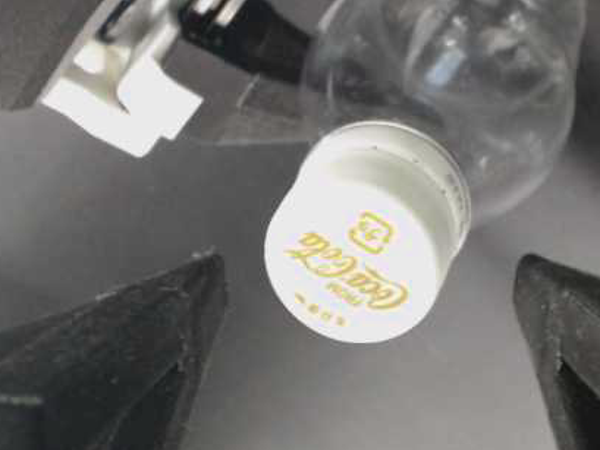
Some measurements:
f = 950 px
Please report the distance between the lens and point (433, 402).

38.6 cm

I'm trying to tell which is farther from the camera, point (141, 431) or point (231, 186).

Point (231, 186)

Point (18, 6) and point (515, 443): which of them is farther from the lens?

Point (515, 443)

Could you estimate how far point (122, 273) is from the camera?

40.0 cm

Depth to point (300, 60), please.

25.1 cm

